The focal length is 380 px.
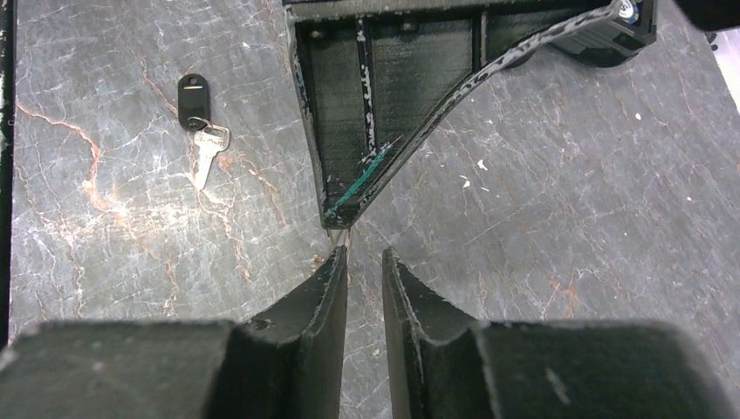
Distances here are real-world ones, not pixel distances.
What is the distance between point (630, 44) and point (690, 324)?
0.26 metres

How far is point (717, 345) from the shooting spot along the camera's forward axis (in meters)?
0.34

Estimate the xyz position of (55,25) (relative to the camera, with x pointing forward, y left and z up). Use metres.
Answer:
(0.283, 0.236, 0.140)

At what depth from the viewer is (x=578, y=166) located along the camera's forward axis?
14.18 inches

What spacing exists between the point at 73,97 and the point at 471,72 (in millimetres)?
291

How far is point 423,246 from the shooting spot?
11.94 inches

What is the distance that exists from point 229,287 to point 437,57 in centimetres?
21.0

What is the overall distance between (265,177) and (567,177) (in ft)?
0.90

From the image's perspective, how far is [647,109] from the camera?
401 mm

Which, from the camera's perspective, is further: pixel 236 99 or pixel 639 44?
pixel 639 44

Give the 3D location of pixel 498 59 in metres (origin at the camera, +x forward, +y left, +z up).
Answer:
(0.118, -0.041, 0.047)

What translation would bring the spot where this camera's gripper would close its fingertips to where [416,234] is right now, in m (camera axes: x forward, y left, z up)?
(0.155, -0.041, -0.002)

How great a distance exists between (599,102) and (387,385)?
0.35 m

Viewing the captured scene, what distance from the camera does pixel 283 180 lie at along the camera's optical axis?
0.955ft

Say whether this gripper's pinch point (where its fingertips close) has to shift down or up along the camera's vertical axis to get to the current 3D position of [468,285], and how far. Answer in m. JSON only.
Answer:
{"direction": "down", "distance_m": 0.044}

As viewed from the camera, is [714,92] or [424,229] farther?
[714,92]

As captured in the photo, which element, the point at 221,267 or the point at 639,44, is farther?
the point at 639,44

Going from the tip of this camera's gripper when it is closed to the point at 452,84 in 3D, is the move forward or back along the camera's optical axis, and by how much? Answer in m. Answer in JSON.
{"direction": "back", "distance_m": 0.020}

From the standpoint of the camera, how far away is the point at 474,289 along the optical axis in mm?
304

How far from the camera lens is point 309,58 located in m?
0.13

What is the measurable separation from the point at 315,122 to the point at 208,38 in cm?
23.3

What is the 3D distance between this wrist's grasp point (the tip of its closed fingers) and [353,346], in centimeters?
14.6

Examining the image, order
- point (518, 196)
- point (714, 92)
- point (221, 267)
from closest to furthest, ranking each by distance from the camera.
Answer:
point (221, 267) → point (518, 196) → point (714, 92)

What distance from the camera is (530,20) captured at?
114 millimetres

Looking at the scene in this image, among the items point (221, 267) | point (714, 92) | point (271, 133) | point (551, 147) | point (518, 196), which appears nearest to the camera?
point (221, 267)

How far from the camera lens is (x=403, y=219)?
305 mm

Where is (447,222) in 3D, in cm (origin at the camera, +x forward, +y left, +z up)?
(31.3, -6.6, -0.9)
